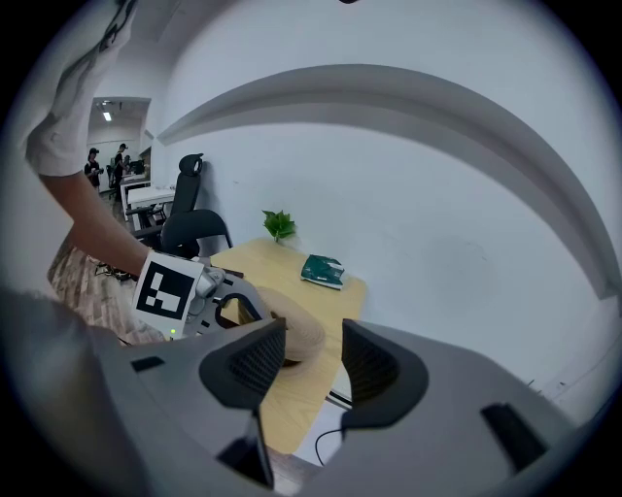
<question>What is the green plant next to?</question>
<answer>The white wall</answer>
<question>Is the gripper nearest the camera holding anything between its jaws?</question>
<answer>No, there is nothing gripped between its two black jaws.</answer>
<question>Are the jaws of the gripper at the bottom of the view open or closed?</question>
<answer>The gripper is open, with a gap between its jaws.</answer>
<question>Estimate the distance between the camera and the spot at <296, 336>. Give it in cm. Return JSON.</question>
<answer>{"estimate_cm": 28.4}</answer>
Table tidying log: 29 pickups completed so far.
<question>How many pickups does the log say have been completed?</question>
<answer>The log says 29 pickups have been completed.</answer>
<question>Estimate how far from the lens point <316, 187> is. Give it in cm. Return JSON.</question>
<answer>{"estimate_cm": 61.2}</answer>
